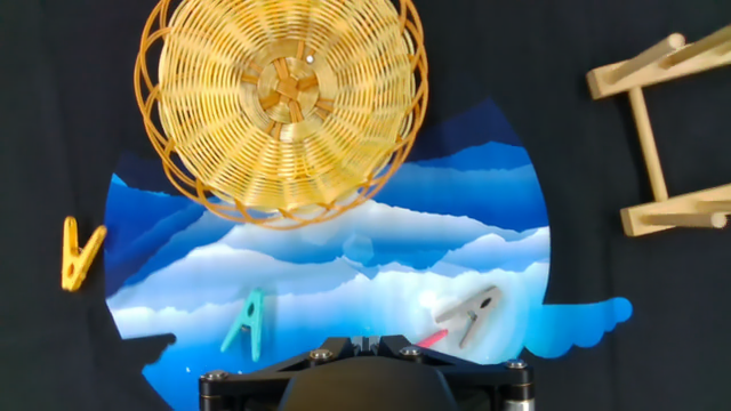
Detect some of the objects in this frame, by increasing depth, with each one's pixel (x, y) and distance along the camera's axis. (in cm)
- wooden rack: [671, 58]; 38.8 cm
- gray clothespin: [478, 308]; 40.8 cm
- wicker basket: [282, 114]; 41.1 cm
- teal clothespin: [250, 317]; 41.2 cm
- yellow clothespin: [77, 262]; 41.5 cm

